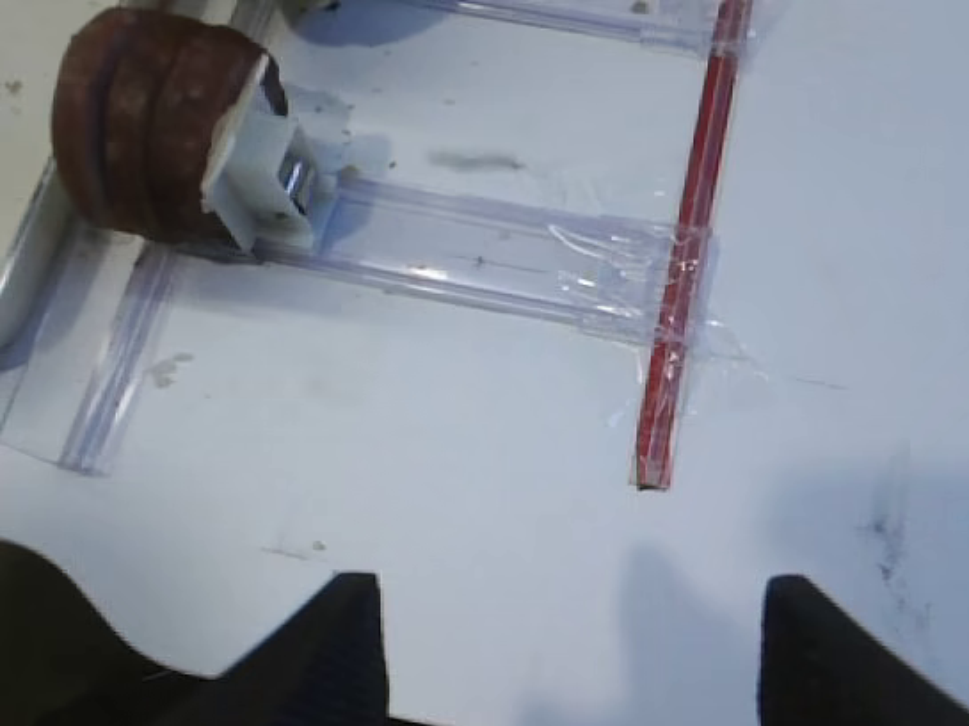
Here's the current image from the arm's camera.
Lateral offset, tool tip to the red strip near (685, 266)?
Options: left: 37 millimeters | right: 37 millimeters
right: 37 millimeters
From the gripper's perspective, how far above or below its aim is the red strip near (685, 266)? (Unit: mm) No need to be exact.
up: 12 millimeters
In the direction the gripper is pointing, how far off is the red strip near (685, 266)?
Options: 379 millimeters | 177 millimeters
177 millimeters
